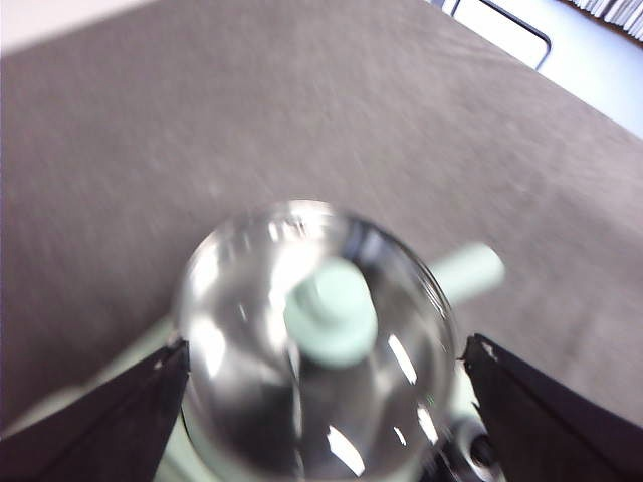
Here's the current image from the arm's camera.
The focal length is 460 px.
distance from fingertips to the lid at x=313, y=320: 0.101 meters
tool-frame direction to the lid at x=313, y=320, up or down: down
